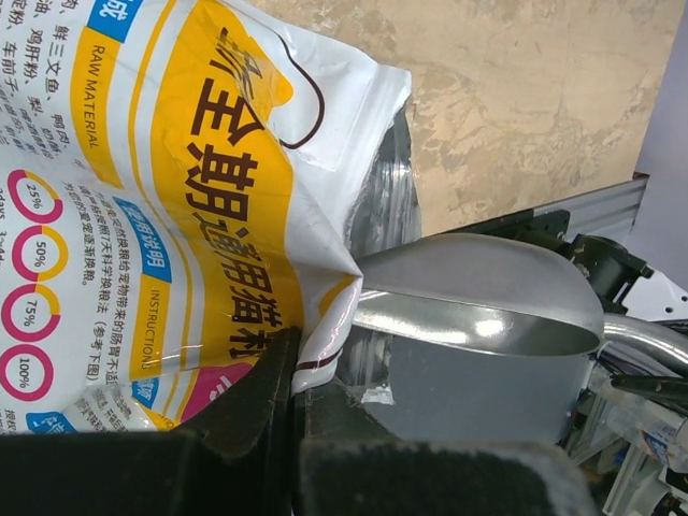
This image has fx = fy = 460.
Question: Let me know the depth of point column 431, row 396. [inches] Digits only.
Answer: 25.0

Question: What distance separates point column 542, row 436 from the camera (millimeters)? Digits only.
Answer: 920

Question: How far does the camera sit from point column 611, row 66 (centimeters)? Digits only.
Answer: 57.9

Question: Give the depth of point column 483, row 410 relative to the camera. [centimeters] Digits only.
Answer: 73.4

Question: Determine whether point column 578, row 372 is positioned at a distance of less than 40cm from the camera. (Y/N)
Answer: N.

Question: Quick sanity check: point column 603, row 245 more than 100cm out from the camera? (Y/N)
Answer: N.

